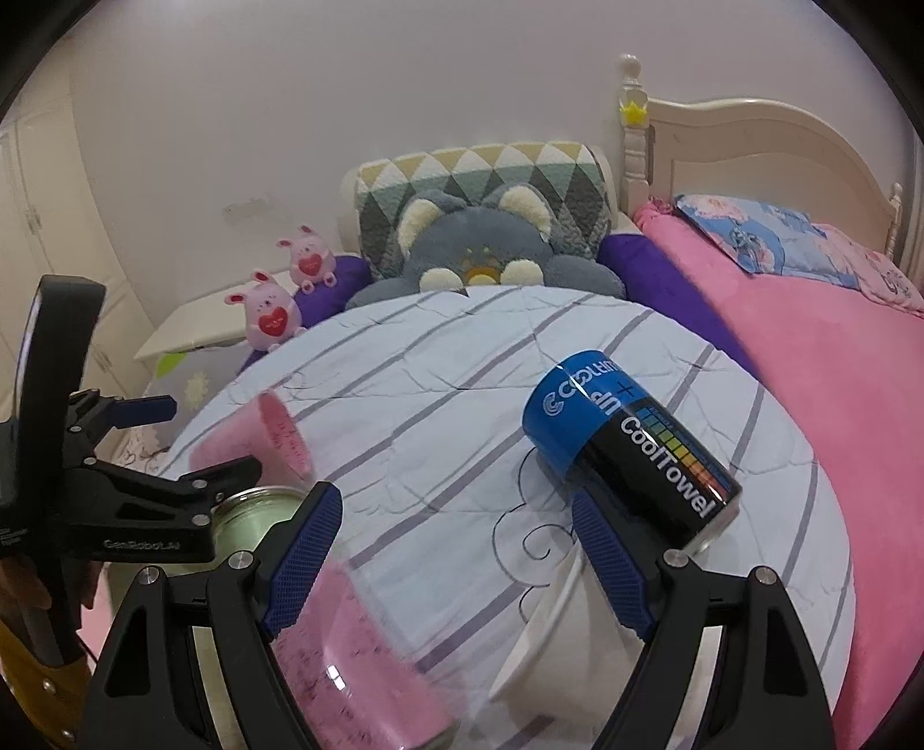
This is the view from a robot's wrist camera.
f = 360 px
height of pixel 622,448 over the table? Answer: Its height is 5.4 centimetres.
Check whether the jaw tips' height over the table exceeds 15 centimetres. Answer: no
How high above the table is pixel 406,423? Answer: It's 0.0 centimetres up.
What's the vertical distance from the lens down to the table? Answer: The camera is at 17.9 centimetres.
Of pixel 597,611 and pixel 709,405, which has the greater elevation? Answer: It's pixel 597,611.
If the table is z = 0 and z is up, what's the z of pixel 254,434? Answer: Its height is 5.5 centimetres.
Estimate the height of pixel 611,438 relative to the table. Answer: Its height is 5.5 centimetres.
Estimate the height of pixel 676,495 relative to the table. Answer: It's 5.6 centimetres up.
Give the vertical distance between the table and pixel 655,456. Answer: It's 5.8 centimetres up.
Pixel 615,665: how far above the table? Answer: Its height is 6.0 centimetres.
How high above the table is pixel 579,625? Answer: Its height is 6.7 centimetres.
